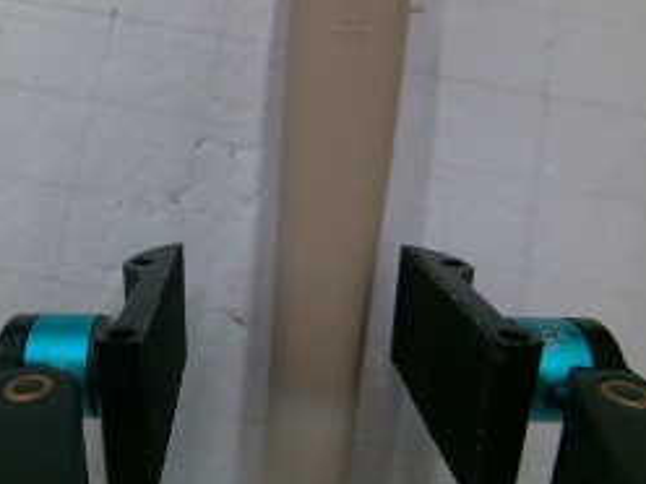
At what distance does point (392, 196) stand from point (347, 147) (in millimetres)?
20

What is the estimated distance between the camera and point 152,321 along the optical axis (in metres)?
0.073

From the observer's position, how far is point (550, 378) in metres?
0.078

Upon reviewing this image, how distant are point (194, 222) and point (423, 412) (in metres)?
0.058

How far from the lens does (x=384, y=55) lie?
0.111 m

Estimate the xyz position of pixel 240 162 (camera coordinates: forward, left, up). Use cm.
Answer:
(11.9, 1.8, 1.7)

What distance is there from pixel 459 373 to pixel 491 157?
0.206ft

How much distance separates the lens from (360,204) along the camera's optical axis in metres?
0.107

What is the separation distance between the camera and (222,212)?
0.384 feet

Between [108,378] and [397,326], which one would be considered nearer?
[108,378]

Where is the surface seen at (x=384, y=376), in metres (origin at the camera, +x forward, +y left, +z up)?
(0.117, -0.012, -0.027)

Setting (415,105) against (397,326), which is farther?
(415,105)

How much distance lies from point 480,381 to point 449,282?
17 mm

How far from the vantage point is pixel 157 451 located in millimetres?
75

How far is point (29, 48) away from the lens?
116mm

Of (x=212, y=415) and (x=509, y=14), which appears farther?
(x=509, y=14)

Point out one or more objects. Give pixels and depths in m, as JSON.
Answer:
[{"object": "wooden spoon handle", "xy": [329, 274], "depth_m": 0.104}]

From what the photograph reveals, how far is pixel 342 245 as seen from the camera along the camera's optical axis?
0.341ft
